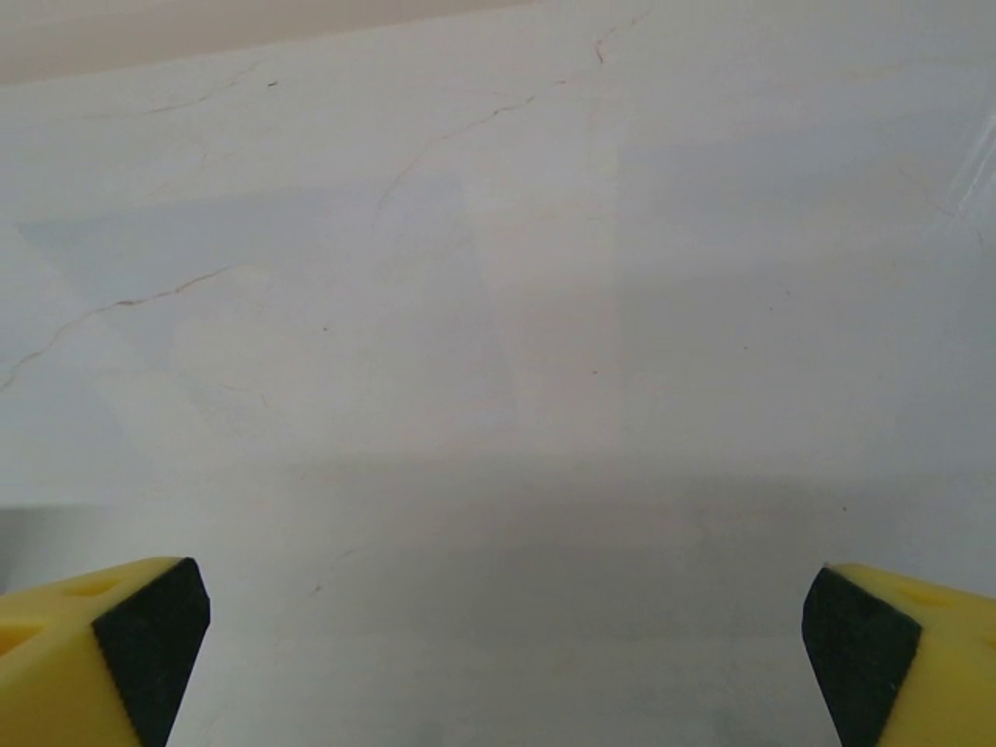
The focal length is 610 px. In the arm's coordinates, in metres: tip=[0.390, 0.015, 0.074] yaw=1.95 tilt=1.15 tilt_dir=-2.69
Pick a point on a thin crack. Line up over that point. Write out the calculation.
Thin crack: at (67, 327)
Going straight down, the gripper lands at: (541, 682)
Error right in the picture ≈ -0.190 m
Error up in the picture ≈ 0.136 m
Picture right, in the arm's axes = (cos(yaw), sin(yaw)) = (cos(1.95), sin(1.95)) = (-0.370, 0.929)
Picture up, in the arm's axes = (-sin(yaw), cos(yaw)) = (-0.929, -0.370)
Move = error right × picture right + error up × picture up = -0.190 × (-0.370, 0.929) + 0.136 × (-0.929, -0.370) = (-0.056, -0.227) m
Target = tip + move = (0.390, 0.015) + (-0.056, -0.227) = (0.334, -0.212) m
Distance to move = √((-0.056)² + (-0.227)²) = 0.234 m
Already lined up (within 0.02 m)? 0.234 ≥ 0.02, so no
